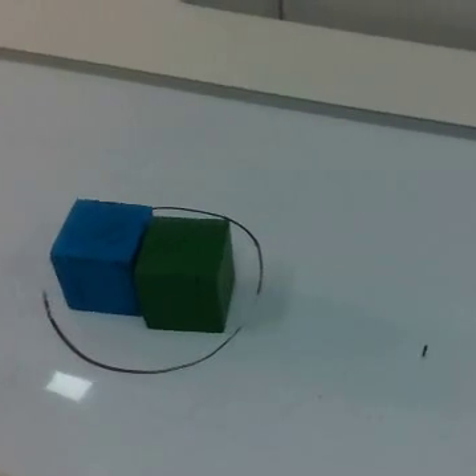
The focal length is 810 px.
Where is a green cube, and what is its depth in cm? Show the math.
Location: (186, 261)
Endpoints: (181, 331), (186, 219)
Size in pixels = √((186 − 181)² + (331 − 219)²) = 112 px
True size ≈ 6.7 cm
Depth = focal length × true size ÷ size in pixels = 810 × 6.7 ÷ 112 = 48.5 cm
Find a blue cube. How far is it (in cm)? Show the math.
Location: (97, 244)
Endpoints: (91, 310), (105, 202)
Size in pixels = √((105 − 91)² + (310 − 202)²) = 109 px
True size ≈ 6.7 cm
Depth = focal length × true size ÷ size in pixels = 810 × 6.7 ÷ 109 = 49.8 cm
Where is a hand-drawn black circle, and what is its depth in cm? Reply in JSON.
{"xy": [61, 337], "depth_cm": 50.0}
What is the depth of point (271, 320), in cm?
50.0
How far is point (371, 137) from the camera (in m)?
0.613
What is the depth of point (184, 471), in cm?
43.4
